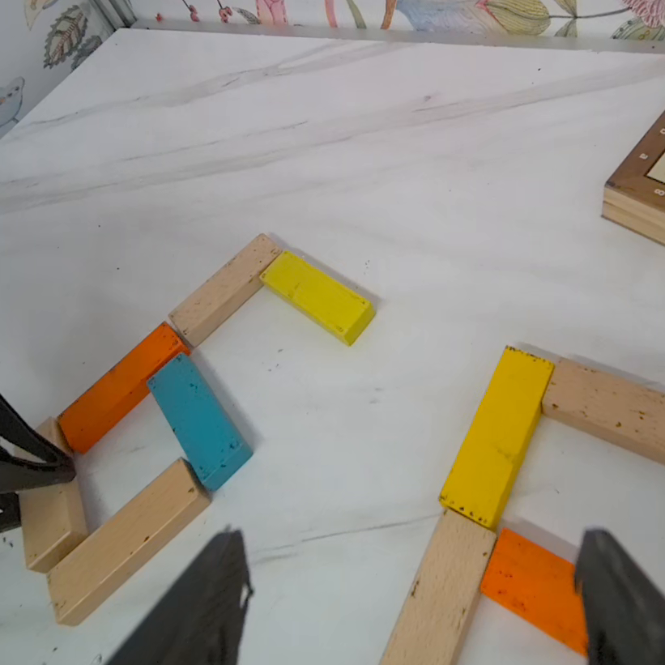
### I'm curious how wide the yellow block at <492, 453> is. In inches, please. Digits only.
1.2

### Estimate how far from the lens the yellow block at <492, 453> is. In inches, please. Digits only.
11.2

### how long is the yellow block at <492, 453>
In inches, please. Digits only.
3.5

